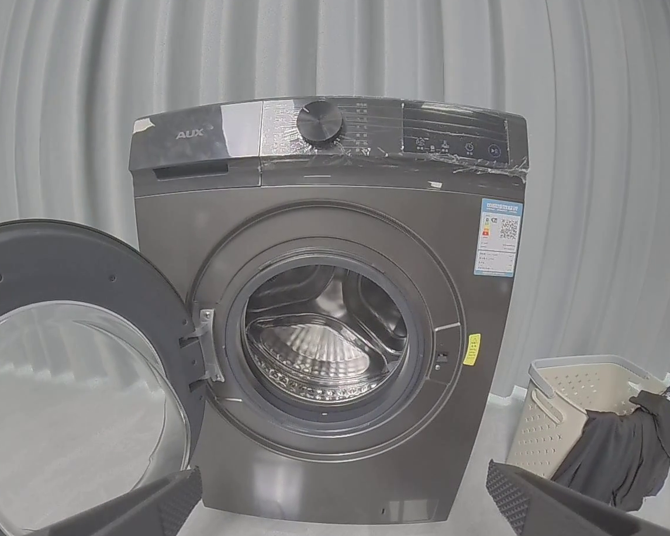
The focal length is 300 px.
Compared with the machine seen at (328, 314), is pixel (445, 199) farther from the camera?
No
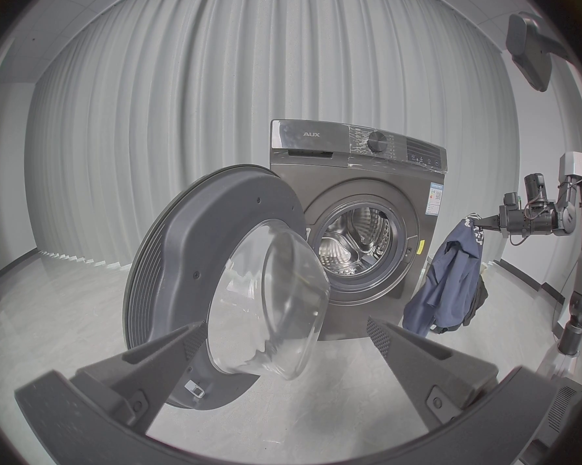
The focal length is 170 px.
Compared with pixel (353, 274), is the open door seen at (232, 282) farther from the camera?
No
